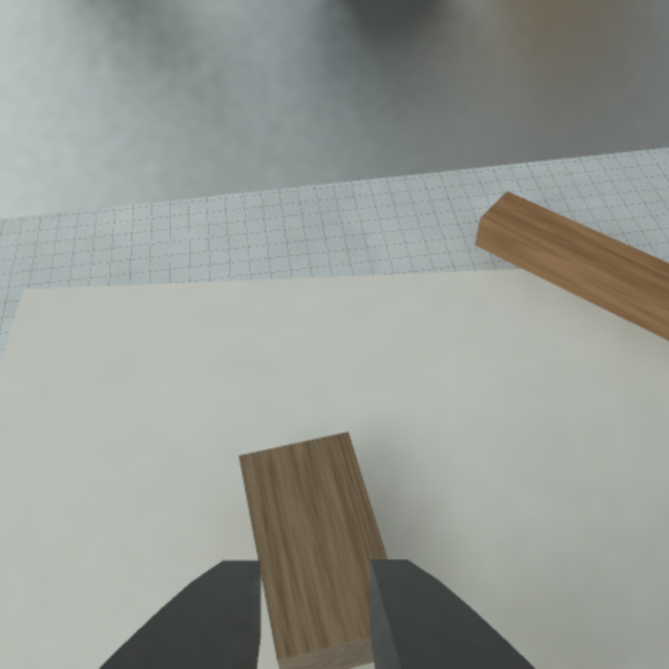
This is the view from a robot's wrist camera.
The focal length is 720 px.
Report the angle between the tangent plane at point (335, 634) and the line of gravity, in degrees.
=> 90°
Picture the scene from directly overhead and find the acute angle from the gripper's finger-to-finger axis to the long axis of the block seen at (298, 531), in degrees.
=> 77°
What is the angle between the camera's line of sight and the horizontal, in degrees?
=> 51°
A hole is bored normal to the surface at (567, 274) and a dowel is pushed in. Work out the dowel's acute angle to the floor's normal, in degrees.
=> 90°
